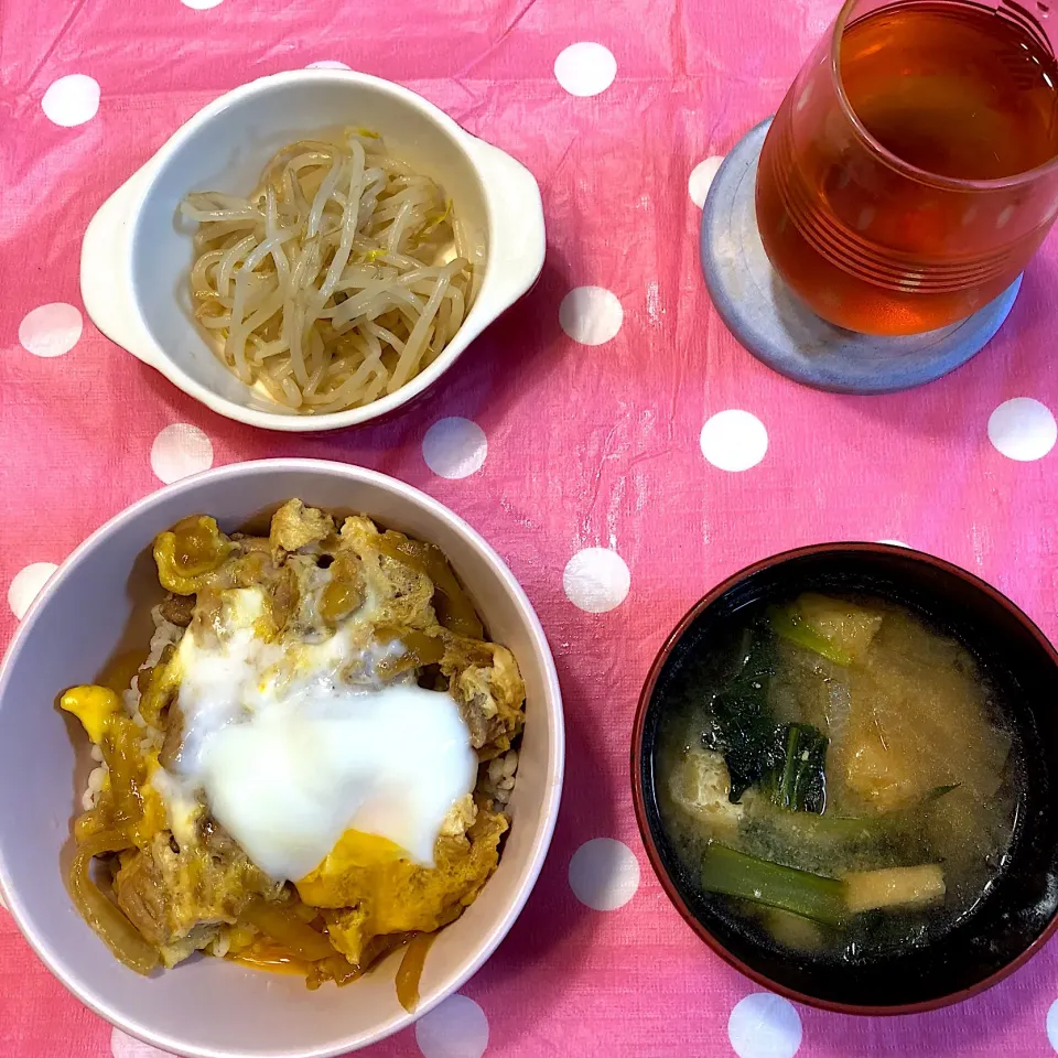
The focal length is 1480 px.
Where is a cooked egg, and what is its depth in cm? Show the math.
Position in the image: (311, 745)
Endpoints: (179, 697), (459, 798)
Size in pixels = √((459 − 179)² + (798 − 697)²) = 298 px
Real size ≈ 8.1 cm
Depth = focal length × real size ÷ size in pixels = 1480 × 8.1 ÷ 298 = 40.2 cm
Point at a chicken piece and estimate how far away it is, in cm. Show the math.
Position in the image: (189, 891)
Endpoints: (122, 910), (257, 868)
Size in pixels = √((257 − 122)² + (910 − 868)²) = 141 px
Real size ≈ 3.8 cm
Depth = focal length × real size ÷ size in pixels = 1480 × 3.8 ÷ 141 = 39.9 cm
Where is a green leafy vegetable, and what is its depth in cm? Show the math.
Position in the image: (764, 735)
Endpoints: (740, 645), (795, 810)
Size in pixels = √((795 − 740)² + (810 − 645)²) = 174 px
Real size ≈ 5.0 cm
Depth = focal length × real size ÷ size in pixels = 1480 × 5.0 ÷ 174 = 42.5 cm
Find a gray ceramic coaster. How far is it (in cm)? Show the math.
Position in the image: (798, 323)
Endpoints: (703, 233), (932, 378)
Size in pixels = √((932 − 703)² + (378 − 233)²) = 271 px
Real size ≈ 8.5 cm
Depth = focal length × real size ÷ size in pixels = 1480 × 8.5 ÷ 271 = 46.4 cm
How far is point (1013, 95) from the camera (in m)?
0.41
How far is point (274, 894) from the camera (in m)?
0.41
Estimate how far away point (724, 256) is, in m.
0.47
